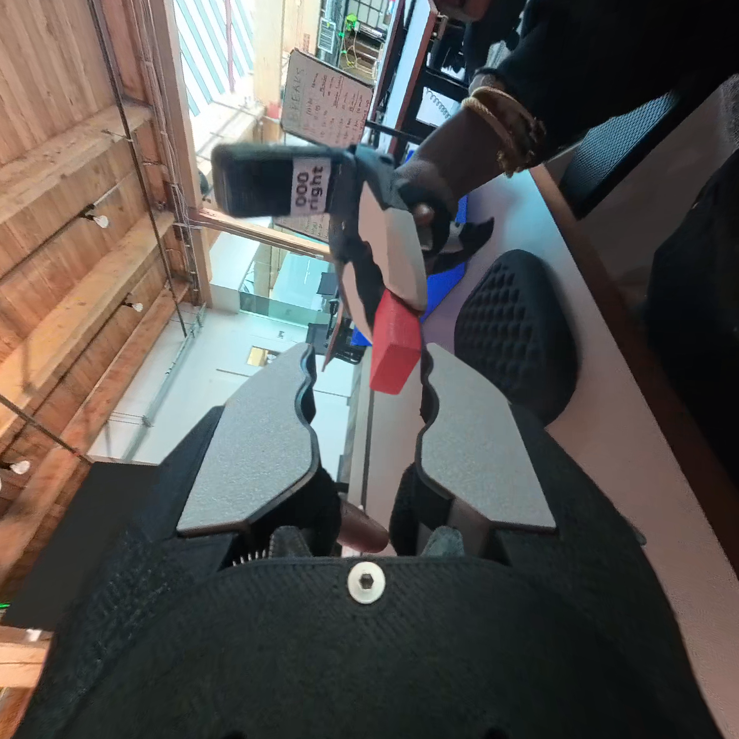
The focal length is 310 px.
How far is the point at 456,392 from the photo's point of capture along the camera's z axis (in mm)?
96

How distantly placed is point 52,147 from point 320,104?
9.893 feet

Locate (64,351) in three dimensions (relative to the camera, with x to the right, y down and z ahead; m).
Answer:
(-2.941, -0.169, 2.989)

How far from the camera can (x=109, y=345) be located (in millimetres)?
4146

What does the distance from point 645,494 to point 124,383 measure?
5.309 m

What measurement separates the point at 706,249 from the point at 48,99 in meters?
4.362

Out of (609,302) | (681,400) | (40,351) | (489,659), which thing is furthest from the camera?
(40,351)

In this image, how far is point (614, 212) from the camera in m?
0.422

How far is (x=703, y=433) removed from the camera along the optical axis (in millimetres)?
154

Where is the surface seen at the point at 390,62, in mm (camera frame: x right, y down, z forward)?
(140, -2006, 2029)

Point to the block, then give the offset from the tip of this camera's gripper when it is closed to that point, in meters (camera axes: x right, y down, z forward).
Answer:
[393,348], offset (0.011, 0.001, -0.014)

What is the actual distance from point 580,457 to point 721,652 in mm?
93

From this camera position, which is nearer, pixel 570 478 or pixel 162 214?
pixel 570 478

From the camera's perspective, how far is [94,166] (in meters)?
3.179

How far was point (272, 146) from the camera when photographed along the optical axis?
205mm

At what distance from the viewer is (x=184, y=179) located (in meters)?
4.153

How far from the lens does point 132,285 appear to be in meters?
4.287

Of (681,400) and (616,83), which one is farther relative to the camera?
(616,83)
